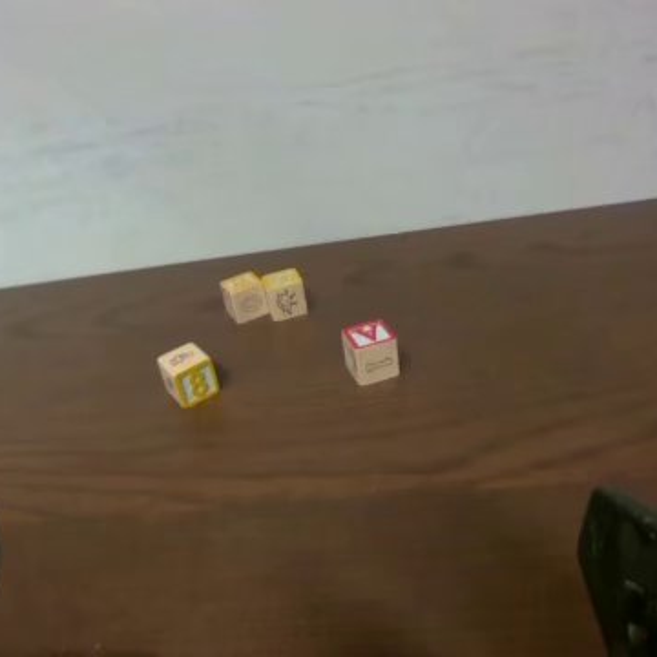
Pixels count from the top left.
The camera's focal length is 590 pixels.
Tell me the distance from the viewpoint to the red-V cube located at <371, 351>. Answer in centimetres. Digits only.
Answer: 39
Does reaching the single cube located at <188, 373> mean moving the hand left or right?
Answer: left
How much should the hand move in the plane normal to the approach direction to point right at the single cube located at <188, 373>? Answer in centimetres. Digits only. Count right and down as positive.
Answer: -6, 12
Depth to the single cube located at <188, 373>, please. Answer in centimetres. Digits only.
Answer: 40
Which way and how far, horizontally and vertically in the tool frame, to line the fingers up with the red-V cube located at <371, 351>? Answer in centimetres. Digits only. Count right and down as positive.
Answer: 6, 11
